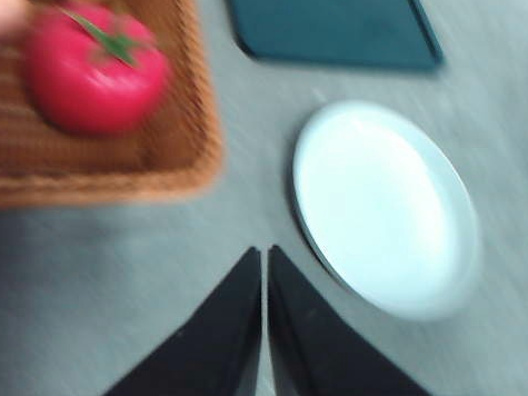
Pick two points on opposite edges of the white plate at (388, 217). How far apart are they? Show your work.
Real span ~ 20.0 cm
Edge pixels: (318, 111), (452, 312)
Apparent span = sqrt((452 - 318)**2 + (312 - 111)**2) = 242 px
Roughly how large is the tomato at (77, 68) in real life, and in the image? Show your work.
Real span ~ 8.2 cm
Edge pixels: (25, 68), (169, 68)
Apparent span = 169 - 25 = 144 px
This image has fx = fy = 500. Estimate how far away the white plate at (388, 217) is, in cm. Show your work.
Distance = focal length * real span / apparent span = 500 * 20.0 / 242 = 41.3 cm
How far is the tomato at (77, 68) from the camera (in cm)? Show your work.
Distance = focal length * real span / apparent span = 500 * 8.2 / 144 = 28.5 cm
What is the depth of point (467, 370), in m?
0.399
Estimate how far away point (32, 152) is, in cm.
31.3
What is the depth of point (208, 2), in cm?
45.7
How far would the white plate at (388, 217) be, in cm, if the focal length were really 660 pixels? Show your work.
Distance = focal length * real span / apparent span = 660 * 20.0 / 242 = 54.5 cm
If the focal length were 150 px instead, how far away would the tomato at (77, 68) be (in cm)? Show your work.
Distance = focal length * real span / apparent span = 150 * 8.2 / 144 = 8.5 cm
